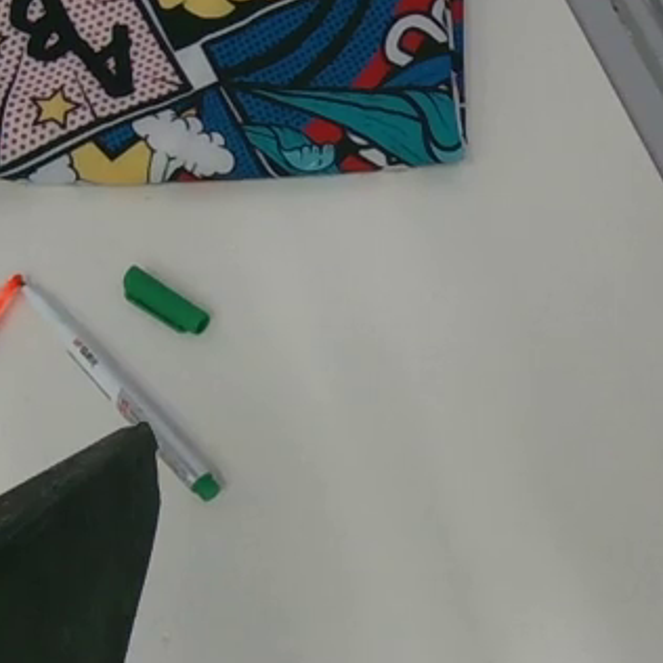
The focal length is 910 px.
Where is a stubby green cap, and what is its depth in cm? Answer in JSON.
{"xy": [152, 296], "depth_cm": 39.5}
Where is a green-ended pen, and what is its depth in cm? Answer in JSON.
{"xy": [129, 395], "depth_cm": 38.0}
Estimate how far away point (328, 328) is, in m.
0.400
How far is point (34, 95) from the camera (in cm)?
40.8
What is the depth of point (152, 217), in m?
0.419
